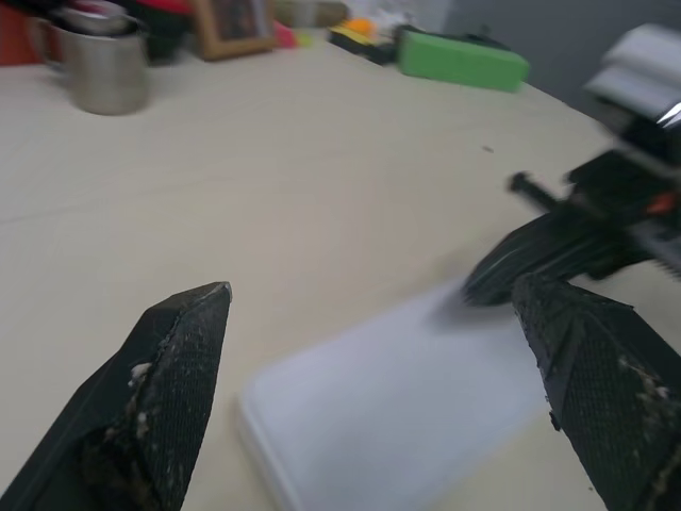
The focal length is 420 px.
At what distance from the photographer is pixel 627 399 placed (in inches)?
2.49

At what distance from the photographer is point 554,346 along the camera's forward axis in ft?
0.269

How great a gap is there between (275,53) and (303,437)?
0.580 meters

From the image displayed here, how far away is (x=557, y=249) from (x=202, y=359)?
0.602 ft

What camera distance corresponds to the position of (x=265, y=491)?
18.8cm

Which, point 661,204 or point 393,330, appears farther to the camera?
point 393,330

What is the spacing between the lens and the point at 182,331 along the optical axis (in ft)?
0.239

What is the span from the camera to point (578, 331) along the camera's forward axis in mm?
77

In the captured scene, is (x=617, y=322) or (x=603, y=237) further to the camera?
(x=603, y=237)

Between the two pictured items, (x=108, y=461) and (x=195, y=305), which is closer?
(x=108, y=461)

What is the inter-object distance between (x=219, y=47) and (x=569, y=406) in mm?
579

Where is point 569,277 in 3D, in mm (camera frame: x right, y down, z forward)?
(119, 10, 214)

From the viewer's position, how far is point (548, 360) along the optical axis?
8.4 cm

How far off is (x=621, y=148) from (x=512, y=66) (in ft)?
1.858

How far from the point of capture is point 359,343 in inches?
9.74

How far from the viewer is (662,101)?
0.170 meters

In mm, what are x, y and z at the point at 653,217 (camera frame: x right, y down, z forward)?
(143, -18, 188)
